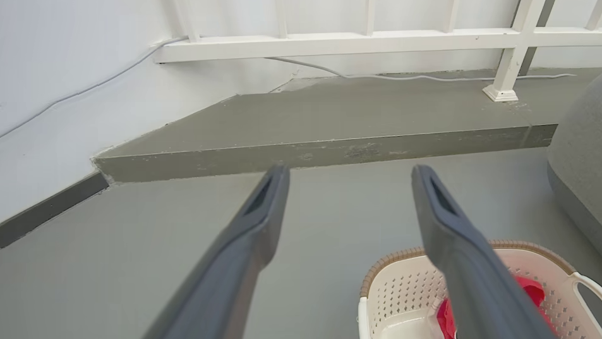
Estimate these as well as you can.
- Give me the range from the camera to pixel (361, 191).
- From the lens, pixel (361, 191) is about 68.4 cm away.
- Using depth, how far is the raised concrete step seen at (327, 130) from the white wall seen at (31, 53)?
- The actual distance between the raised concrete step seen at (327, 130) and the white wall seen at (31, 53) is close to 55.8 cm.
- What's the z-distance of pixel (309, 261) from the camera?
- The camera depth at pixel (309, 261) is 57.1 cm.
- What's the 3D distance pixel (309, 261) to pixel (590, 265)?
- Measured point to point, pixel (309, 261) and pixel (590, 265) are 51.6 cm apart.
